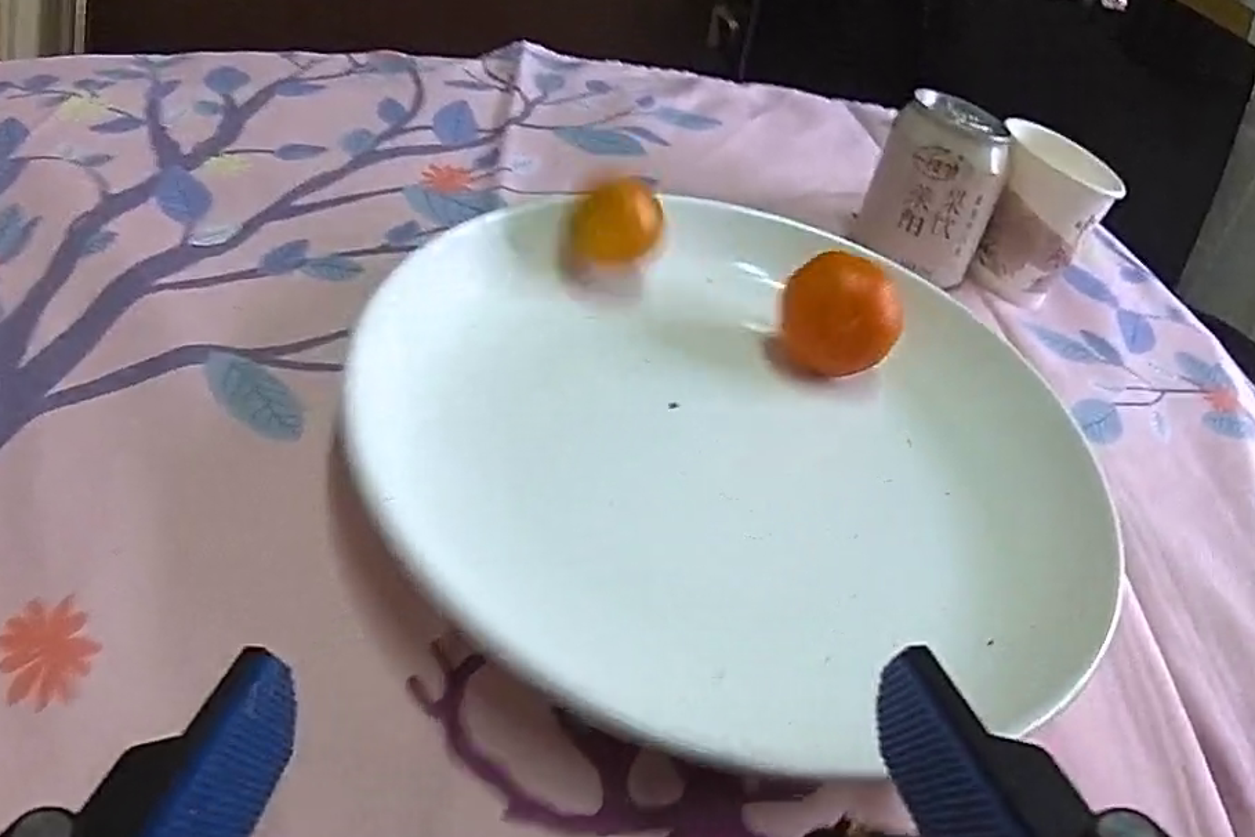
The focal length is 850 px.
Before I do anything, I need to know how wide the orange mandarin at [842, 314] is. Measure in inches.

1.9 in

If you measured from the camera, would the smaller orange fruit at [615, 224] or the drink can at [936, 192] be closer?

The smaller orange fruit

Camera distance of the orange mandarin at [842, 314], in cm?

30.8 cm

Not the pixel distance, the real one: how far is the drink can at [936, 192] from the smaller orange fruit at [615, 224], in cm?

17.2 cm

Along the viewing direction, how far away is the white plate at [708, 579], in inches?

9.5 in

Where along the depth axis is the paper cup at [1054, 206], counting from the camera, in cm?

37.4 cm

